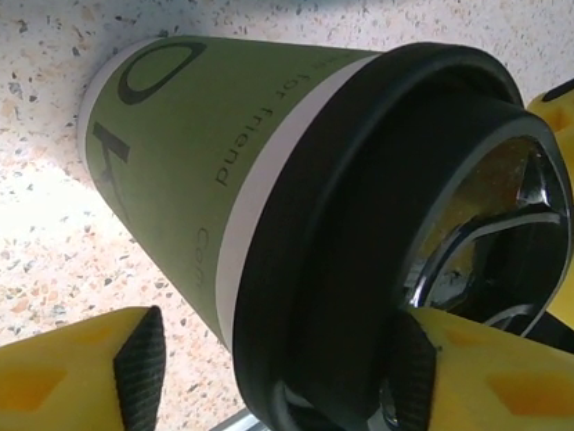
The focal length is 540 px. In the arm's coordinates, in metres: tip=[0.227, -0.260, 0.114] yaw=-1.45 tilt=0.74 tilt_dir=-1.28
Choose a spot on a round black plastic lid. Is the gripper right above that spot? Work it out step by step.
Round black plastic lid: at (381, 266)
Going straight down, the gripper lands at: (274, 334)
Error right in the picture ≈ 0.008 m
Error up in the picture ≈ 0.018 m
Picture right, in the arm's axes = (cos(yaw), sin(yaw)) = (cos(-1.45), sin(-1.45)) = (0.121, -0.993)
Picture up, in the arm's axes = (-sin(yaw), cos(yaw)) = (0.993, 0.121)
Move = error right × picture right + error up × picture up = 0.008 × (0.121, -0.993) + 0.018 × (0.993, 0.121) = (0.019, -0.006) m
Target = tip + move = (0.227, -0.260) + (0.019, -0.006) = (0.246, -0.266) m
Length of the move = √(0.019² + (-0.006)²) = 0.01992 m
Lined up (within 0.02 m)? 0.01992 < 0.02, so yes
